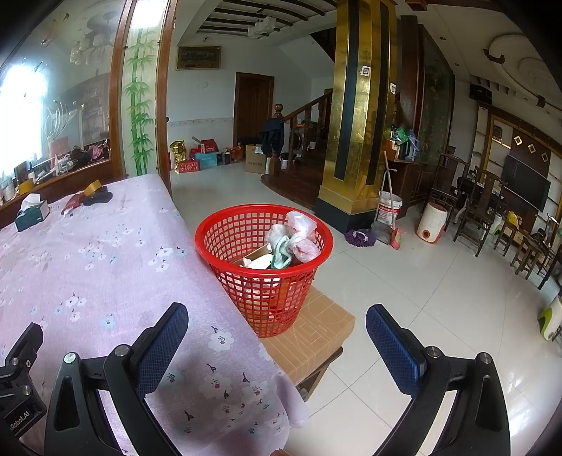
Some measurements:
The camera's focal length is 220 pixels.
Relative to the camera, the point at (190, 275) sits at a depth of 262mm.
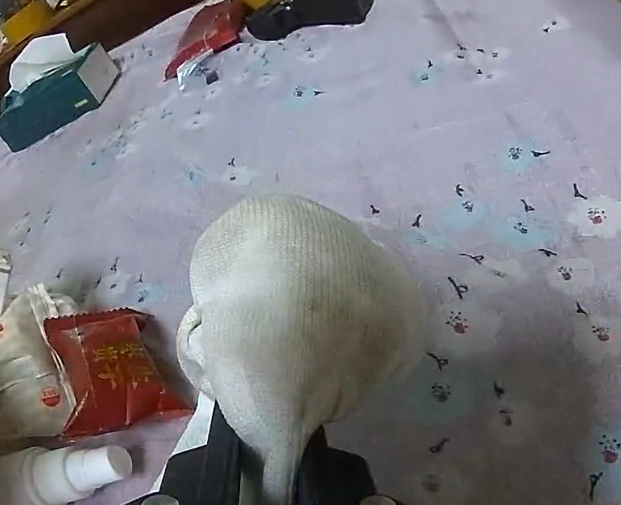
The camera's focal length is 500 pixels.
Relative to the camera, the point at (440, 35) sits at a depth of 312mm.
